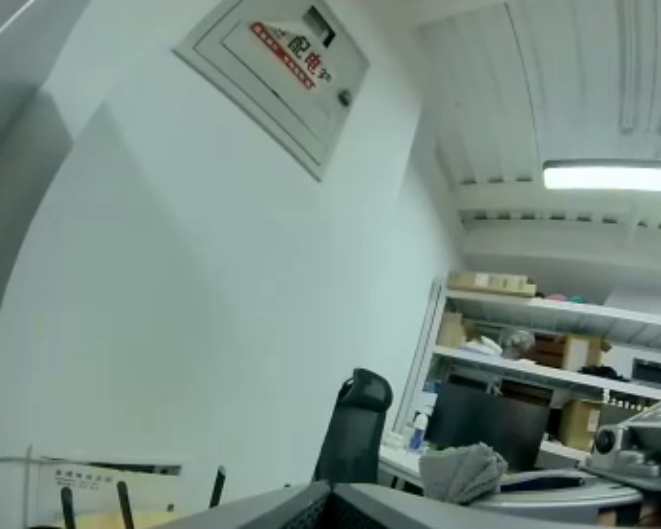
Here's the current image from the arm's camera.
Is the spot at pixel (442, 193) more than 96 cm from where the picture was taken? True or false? True
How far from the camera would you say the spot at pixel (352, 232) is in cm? 94.2
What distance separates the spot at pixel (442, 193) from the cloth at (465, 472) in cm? 232.6
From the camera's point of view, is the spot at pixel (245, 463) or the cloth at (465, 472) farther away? spot at pixel (245, 463)
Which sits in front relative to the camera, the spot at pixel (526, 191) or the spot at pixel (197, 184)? spot at pixel (197, 184)
